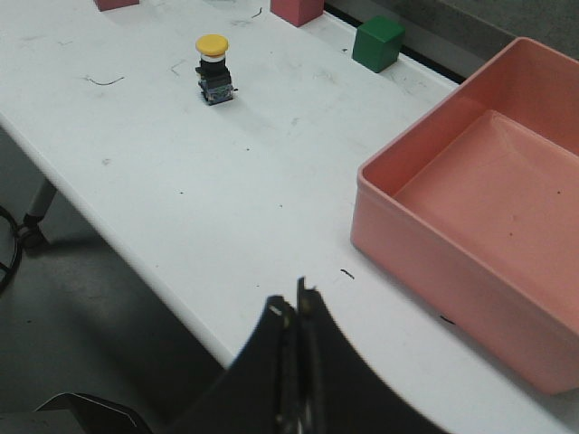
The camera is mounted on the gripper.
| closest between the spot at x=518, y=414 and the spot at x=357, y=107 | spot at x=518, y=414 |
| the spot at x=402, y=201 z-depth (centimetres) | 49 |
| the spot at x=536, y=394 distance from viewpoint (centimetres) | 38 |
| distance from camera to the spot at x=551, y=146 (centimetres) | 55 |
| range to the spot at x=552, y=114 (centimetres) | 53 |
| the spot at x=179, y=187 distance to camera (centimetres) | 48 |
